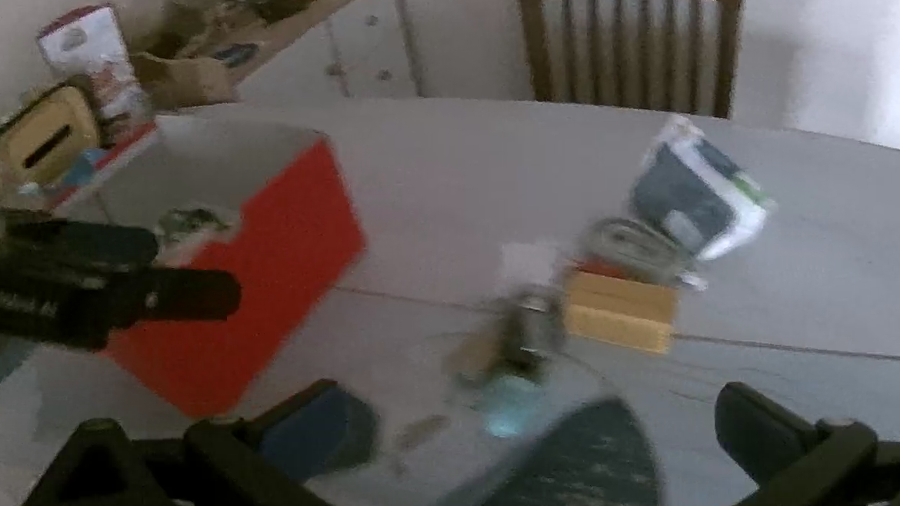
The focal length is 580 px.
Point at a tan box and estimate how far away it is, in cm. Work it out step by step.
Location: (625, 313)
Edge pixels: (565, 303), (673, 322)
Size in the image = √((673 − 565)² + (322 − 303)²) = 110 px
True size ≈ 6.7 cm
Depth = focal length × true size ÷ size in the image = 580 × 6.7 ÷ 110 = 35.3 cm
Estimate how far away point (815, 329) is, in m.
0.35
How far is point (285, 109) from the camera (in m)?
0.69
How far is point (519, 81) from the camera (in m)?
1.31
